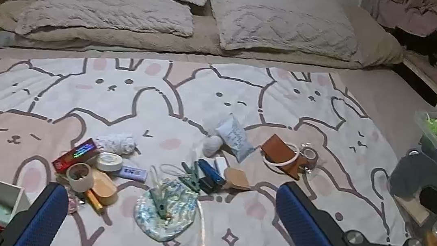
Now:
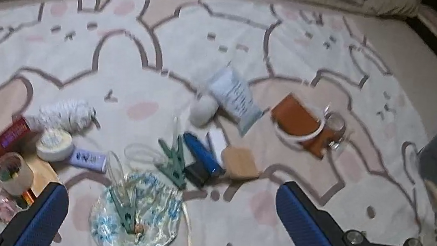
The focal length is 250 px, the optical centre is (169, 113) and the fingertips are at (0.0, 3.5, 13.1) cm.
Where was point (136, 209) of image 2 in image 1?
[167, 203]
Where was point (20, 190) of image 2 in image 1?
[84, 189]
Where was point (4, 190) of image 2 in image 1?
[70, 189]
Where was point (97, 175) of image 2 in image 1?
[139, 183]
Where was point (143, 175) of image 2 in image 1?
[172, 182]
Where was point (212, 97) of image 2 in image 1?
[218, 136]
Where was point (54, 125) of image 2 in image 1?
[108, 149]
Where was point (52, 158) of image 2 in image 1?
[109, 169]
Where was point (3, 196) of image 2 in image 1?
[69, 193]
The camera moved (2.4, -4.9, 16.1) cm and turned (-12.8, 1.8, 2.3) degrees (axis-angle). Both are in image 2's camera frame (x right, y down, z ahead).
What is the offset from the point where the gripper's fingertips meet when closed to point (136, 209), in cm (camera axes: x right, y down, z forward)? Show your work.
Same point in image 1: (167, 203)
Lens distortion: small
Without the rotation = (167, 203) rotated by (12.8, -1.8, -2.3) degrees = (162, 144)
Disparity in y = 144 − 209 = -65 px
Pixels from centre = 144 − 113 = 31 px
Depth = (focal length × move down − pixels from centre × move ahead) ÷ disparity = (250 × (-4.9) − 31 × 16.1) ÷ (-65) = (-1225 − 499.1) ÷ (-65) = -1724.1 ÷ (-65) = 26.5 cm
Right of the camera ≈ -3.8 cm
Down from the camera ≈ 10.8 cm
From the fingertips = (right, down, depth) − fingertips = (-3.8, 10.8, 26.5) − (0.0, 3.5, 13.1) = (-3.8, 7.3, 13.4) cm
If I closed now, would that point be between the fingertips? no
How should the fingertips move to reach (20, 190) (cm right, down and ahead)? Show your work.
Same point in image 1: (84, 189)
Lens distortion: too large to triangulate
Depth by eye ≈ 24.9 cm
Right of the camera ≈ -17.7 cm
Down from the camera ≈ 9.2 cm
From the fingertips = (right, down, depth) − fingertips = (-17.7, 9.2, 24.9) − (0.0, 3.5, 13.1) = (-17.7, 5.7, 11.8) cm
If I closed now, would that point be between the fingertips? no
